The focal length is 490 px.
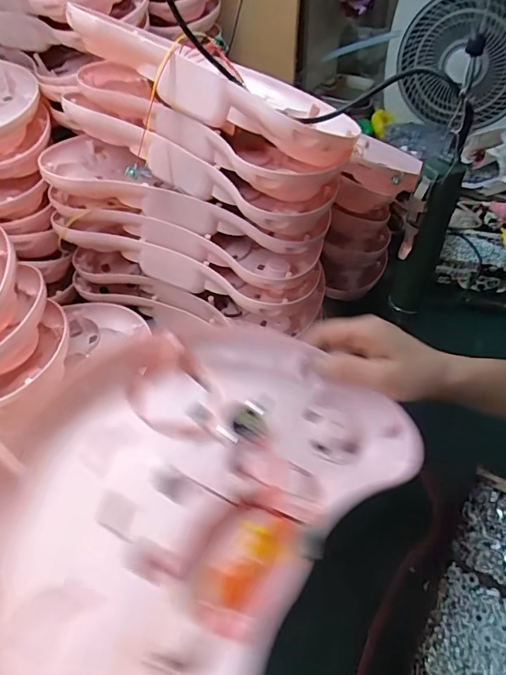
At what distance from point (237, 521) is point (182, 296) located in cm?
33.6

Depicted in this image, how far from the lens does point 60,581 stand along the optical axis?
0.942 ft

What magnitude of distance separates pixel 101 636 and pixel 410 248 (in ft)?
1.355

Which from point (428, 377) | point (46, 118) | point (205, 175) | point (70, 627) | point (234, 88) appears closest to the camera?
point (70, 627)

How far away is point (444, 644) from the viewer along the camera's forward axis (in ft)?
1.296

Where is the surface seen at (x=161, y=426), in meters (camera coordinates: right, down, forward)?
(-0.067, 0.065, 0.372)

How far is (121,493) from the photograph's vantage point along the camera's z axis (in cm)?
32.7

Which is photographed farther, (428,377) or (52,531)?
(428,377)

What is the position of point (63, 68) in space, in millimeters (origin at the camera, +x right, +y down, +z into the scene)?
(-261, -372, 669)

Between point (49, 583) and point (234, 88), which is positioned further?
point (234, 88)

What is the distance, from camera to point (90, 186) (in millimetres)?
546

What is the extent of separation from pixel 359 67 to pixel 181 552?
1.376 meters

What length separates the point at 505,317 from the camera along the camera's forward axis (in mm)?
714

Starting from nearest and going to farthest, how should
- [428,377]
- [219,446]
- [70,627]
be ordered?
[70,627]
[219,446]
[428,377]

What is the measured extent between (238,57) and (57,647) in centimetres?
110.3

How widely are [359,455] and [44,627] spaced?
24.4 cm

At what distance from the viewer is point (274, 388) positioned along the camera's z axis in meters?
0.428

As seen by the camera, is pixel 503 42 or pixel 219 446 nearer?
pixel 219 446

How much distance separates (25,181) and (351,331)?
0.462 meters

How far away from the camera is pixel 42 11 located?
0.569m

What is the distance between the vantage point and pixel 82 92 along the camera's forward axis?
563mm

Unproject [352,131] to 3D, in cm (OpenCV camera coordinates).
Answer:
(11.1, -22.9, 52.9)

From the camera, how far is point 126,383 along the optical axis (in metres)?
0.381
